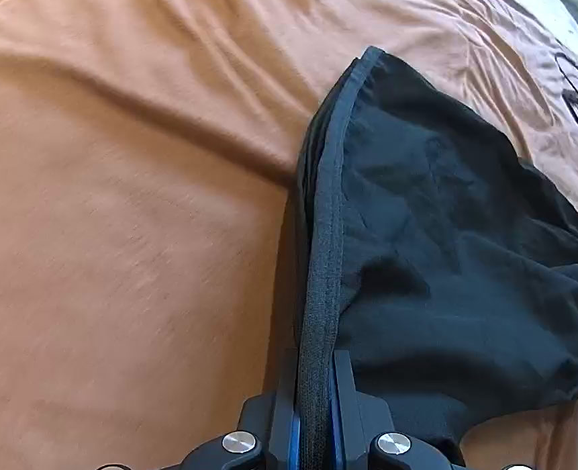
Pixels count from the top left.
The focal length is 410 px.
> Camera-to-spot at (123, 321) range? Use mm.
The spot at (123, 321) sits about 161 mm away.
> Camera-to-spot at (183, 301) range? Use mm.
The spot at (183, 301) sits about 178 mm away.
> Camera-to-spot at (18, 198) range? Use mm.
The spot at (18, 198) sits about 158 mm away.
